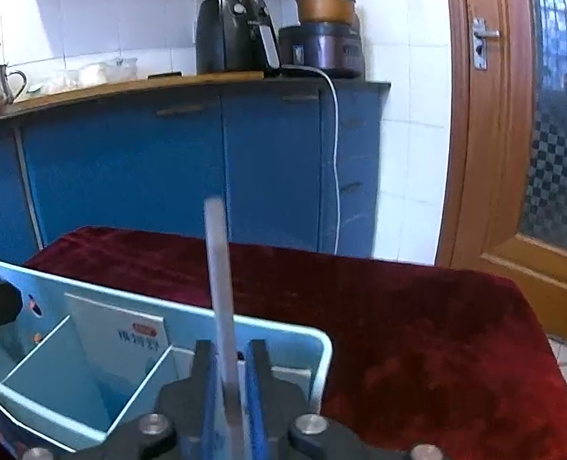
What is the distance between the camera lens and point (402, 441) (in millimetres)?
194

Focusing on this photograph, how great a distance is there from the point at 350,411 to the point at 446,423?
0.065 meters

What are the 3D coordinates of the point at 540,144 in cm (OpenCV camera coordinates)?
(85.8, -29.2, 103.0)

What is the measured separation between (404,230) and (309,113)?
2.208 ft

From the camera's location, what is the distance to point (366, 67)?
1394mm

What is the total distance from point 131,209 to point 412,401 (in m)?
0.691

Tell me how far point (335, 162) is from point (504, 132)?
1.997 feet

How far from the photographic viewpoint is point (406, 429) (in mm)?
203

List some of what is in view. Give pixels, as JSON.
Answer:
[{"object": "slim grey utensil handle", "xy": [220, 309]}]

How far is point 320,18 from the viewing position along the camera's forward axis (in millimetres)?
1219

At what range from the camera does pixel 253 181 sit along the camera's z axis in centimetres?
100.4

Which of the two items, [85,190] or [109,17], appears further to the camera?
[109,17]

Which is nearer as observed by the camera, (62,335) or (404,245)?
(62,335)

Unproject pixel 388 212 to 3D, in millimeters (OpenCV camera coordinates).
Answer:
(437, -76, 1537)

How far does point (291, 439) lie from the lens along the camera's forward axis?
0.071 metres

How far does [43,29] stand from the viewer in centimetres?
87.8

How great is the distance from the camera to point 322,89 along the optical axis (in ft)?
3.660

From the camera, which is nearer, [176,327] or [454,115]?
[176,327]
